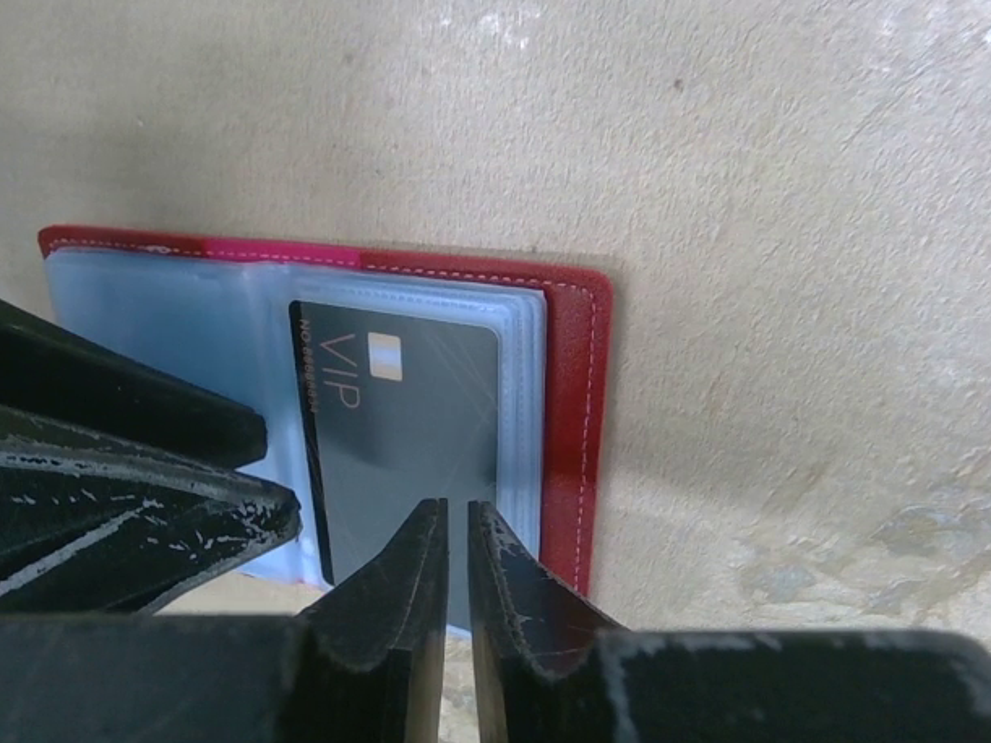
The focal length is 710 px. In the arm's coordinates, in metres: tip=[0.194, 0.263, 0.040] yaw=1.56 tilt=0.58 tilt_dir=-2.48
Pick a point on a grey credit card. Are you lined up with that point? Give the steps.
Grey credit card: at (396, 372)
Where the gripper would land: (488, 481)
Error right in the picture ≈ -0.022 m
Error up in the picture ≈ 0.025 m
Picture right, in the arm's axes = (cos(yaw), sin(yaw)) = (cos(1.56), sin(1.56)) = (0.011, 1.000)
Picture up, in the arm's axes = (-sin(yaw), cos(yaw)) = (-1.000, 0.011)
Move = error right · picture right + error up · picture up = -0.022 · (0.011, 1.000) + 0.025 · (-1.000, 0.011) = (-0.025, -0.022) m
Goal = tip + move = (0.194, 0.263) + (-0.025, -0.022) = (0.169, 0.241) m
Distance to move = √((-0.025)² + (-0.022)²) = 0.033 m
Lined up (within 0.02 m)? 0.033 ≥ 0.02, so no
